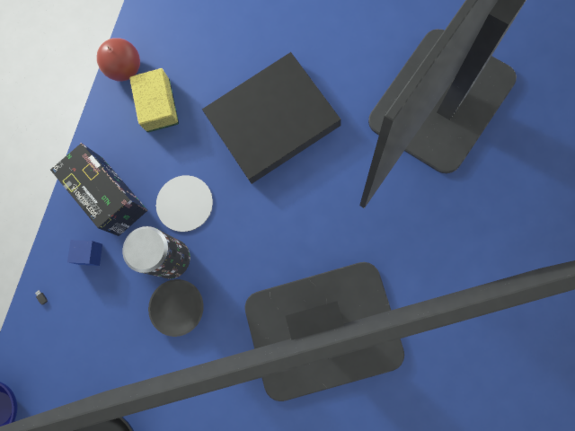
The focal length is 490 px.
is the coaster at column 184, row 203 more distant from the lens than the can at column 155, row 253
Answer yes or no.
Yes.
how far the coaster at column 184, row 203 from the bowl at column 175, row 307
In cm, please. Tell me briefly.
It comes to 17.2 cm.
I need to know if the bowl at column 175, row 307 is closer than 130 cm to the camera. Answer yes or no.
Yes.
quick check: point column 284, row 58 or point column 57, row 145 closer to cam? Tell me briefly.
Point column 284, row 58, I think.
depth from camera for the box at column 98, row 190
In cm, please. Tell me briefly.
75.6 cm.
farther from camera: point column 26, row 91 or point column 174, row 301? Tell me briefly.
Point column 26, row 91, it's more distant.
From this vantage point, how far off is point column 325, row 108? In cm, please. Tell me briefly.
About 80.3 cm from the camera.
